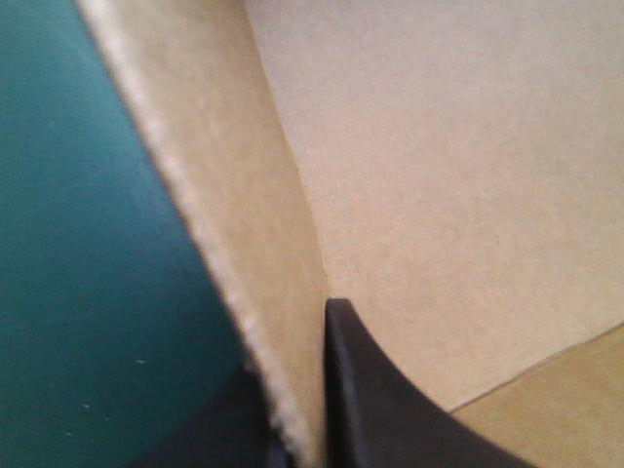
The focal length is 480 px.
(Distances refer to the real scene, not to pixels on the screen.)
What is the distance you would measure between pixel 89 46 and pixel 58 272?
109mm

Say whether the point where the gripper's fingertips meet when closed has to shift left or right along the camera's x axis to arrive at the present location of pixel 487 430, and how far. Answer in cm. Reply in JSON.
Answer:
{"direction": "right", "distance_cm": 7.0}

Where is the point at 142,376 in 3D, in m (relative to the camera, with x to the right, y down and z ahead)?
(-0.076, 0.077, 0.223)

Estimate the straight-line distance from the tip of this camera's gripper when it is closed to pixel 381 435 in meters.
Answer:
0.06

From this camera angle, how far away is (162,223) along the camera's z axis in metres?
0.23

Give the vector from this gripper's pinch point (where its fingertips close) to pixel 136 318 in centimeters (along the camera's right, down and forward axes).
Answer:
(-8.1, 1.9, 10.5)

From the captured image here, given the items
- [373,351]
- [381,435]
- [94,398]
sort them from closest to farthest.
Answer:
[381,435]
[373,351]
[94,398]

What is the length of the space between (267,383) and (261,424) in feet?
0.04

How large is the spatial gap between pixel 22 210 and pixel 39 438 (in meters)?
0.10

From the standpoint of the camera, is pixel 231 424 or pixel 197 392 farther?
pixel 197 392

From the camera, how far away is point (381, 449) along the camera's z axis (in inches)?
2.39

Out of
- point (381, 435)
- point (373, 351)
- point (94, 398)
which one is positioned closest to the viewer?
point (381, 435)

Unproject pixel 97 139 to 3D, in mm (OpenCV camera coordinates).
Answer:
(-100, -33, 231)

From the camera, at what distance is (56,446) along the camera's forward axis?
0.22m

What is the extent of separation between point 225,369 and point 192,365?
0.050 feet

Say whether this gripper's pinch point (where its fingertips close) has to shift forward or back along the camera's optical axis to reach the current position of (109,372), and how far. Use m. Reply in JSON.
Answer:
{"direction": "forward", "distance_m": 0.101}

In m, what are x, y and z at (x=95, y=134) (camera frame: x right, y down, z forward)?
(-0.101, -0.036, 0.231)

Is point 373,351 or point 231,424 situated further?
point 373,351

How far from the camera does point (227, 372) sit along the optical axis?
0.23 meters

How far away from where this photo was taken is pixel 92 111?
23.2cm

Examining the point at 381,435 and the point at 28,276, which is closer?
the point at 381,435

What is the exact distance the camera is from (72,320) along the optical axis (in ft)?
0.73

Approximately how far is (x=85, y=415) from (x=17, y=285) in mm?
66

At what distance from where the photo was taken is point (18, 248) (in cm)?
22.2

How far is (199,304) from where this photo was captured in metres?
0.23

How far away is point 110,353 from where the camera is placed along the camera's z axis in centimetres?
22.2

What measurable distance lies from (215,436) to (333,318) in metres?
0.04
